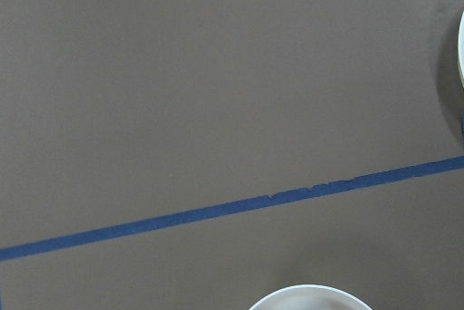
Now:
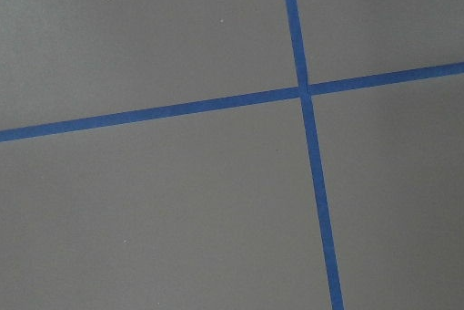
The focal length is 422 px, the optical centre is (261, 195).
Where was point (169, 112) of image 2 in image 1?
out of view
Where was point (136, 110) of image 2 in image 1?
out of view
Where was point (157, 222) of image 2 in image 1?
out of view
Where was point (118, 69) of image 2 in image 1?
out of view
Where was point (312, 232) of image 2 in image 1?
out of view
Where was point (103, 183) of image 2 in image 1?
out of view
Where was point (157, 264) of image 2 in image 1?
out of view
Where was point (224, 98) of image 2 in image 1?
out of view
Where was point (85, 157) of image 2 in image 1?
out of view
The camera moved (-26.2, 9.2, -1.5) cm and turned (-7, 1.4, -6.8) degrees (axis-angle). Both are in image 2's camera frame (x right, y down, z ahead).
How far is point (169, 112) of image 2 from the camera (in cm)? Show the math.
Match in image 1: out of view, so can't triangulate
Depth ≈ 37.1 cm
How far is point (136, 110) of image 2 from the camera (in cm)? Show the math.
Match in image 1: out of view, so can't triangulate
Depth ≈ 37.1 cm
